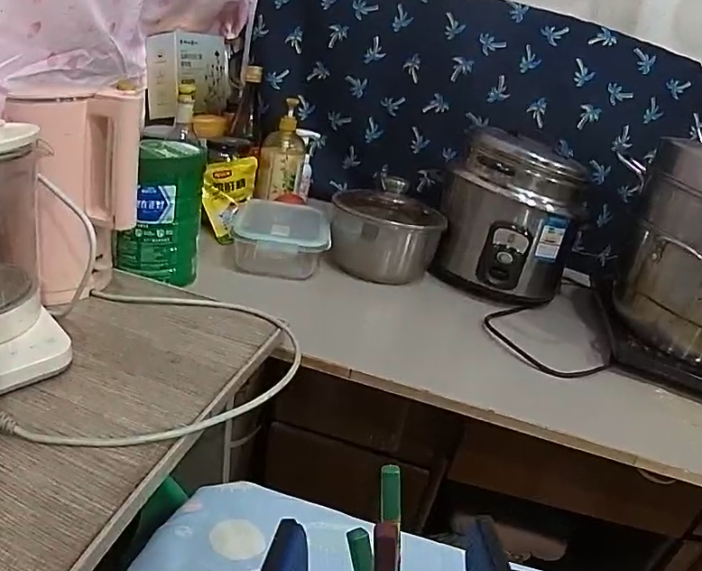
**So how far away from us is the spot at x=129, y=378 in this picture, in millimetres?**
488 millimetres

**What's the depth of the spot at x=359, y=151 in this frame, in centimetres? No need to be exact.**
119 centimetres

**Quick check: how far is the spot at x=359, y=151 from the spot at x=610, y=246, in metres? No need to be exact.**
0.57 metres

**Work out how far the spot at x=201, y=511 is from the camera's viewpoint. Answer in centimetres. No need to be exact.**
44 centimetres

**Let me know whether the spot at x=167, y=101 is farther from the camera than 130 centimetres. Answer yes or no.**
no

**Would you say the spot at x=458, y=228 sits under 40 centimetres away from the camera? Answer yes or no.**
no

